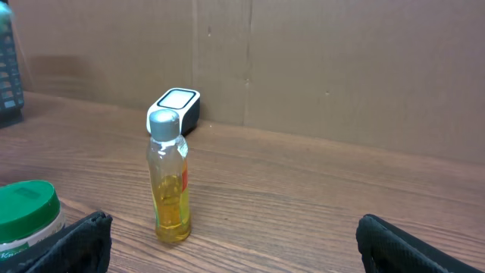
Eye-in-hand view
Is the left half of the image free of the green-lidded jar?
no

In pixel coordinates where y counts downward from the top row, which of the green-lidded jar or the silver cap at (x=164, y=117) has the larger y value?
the green-lidded jar

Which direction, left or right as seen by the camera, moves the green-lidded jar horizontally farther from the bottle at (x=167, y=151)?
left

